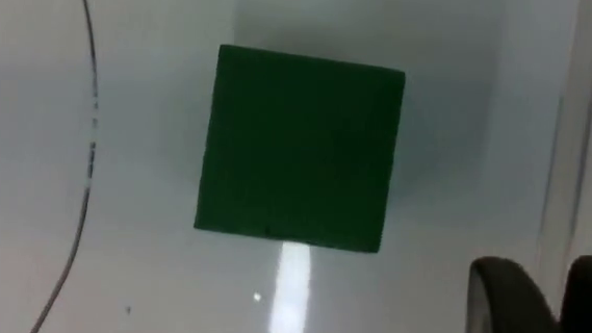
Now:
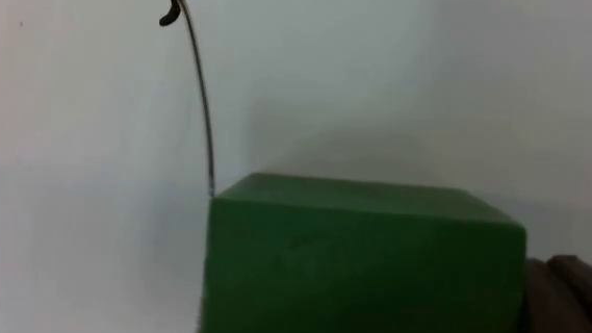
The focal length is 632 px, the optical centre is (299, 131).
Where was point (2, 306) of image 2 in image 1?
out of view
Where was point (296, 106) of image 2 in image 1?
[154, 8]
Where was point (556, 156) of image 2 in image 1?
[335, 35]
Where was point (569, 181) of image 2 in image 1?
[344, 52]
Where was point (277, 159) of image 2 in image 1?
[143, 46]
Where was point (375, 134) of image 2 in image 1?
[211, 26]
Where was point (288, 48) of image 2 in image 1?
out of view
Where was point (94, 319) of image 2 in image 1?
[18, 166]
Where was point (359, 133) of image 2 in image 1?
[201, 25]
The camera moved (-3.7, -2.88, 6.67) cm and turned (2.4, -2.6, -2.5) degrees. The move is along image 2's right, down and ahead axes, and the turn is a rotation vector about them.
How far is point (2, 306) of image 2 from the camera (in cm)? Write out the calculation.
Same point in image 1: out of view, so can't triangulate
Depth ≈ 15.8 cm
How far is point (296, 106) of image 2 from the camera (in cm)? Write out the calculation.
Same point in image 1: (154, 8)
Lens distortion: small
With the camera's turn undone = (154, 8) rotated by (-2.4, 2.6, 2.5) degrees = (190, 31)
Shift in x = 190 - 296 = -106 px
Pixels from centre = 190 - 299 = -109 px
Depth = (focal length * move right - pixels from centre * move ahead) / shift = (632 * (-3.7) - (-109) * 6.67) / (-106) = (-2338.4 - (-727.03)) / (-106) = -1611.37 / (-106) = 15.2 cm
